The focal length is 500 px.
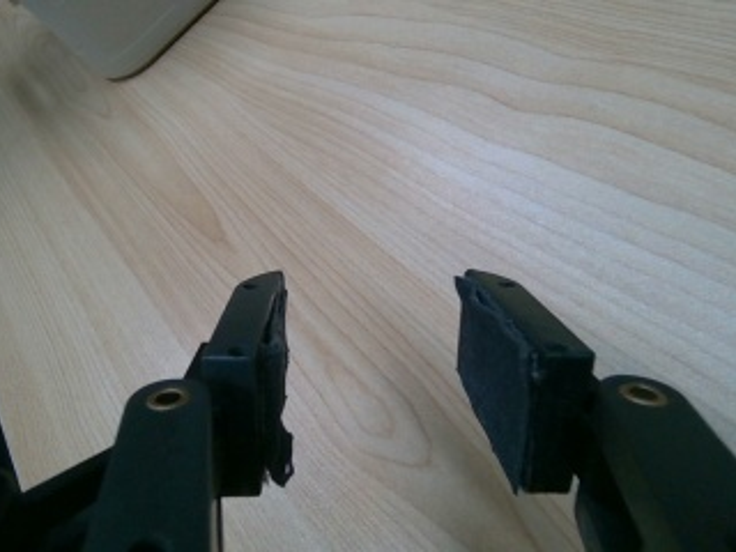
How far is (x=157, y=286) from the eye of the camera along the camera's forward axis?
204mm

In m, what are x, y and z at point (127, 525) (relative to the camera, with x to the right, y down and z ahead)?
(-0.023, 0.024, 0.047)

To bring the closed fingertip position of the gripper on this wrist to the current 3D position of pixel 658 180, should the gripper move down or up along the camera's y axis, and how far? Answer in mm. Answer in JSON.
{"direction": "up", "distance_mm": 35}

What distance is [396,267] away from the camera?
0.560ft

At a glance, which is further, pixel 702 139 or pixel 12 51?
pixel 12 51

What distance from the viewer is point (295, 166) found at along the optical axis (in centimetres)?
20.8

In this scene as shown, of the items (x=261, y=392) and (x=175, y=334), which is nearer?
(x=261, y=392)

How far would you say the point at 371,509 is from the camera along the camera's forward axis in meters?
0.139

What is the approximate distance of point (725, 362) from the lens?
12.9 cm

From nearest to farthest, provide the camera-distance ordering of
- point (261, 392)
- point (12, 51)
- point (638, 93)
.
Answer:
point (261, 392) < point (638, 93) < point (12, 51)

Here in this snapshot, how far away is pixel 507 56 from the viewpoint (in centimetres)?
19.6

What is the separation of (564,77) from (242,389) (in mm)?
168

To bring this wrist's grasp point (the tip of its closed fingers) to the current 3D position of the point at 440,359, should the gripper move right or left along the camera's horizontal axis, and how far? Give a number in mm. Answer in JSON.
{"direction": "right", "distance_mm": 21}

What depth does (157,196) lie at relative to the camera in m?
0.231

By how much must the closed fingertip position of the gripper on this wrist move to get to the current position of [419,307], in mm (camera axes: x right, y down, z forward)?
(16, 3, 49)

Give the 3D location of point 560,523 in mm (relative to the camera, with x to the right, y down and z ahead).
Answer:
(46, 60, 124)

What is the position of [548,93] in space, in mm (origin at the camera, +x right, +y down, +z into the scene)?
(64, -65, 182)

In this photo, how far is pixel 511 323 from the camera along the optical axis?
0.257ft

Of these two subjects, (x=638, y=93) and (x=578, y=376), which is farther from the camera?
(x=638, y=93)

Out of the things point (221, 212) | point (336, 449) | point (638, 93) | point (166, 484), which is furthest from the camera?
point (221, 212)

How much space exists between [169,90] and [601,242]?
232 millimetres

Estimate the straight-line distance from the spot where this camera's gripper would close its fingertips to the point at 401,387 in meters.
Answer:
0.049

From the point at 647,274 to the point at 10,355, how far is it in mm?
254

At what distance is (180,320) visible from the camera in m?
0.191

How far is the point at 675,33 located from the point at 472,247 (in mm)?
102

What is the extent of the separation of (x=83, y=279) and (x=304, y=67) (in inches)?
5.66

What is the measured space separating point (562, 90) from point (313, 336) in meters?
0.122
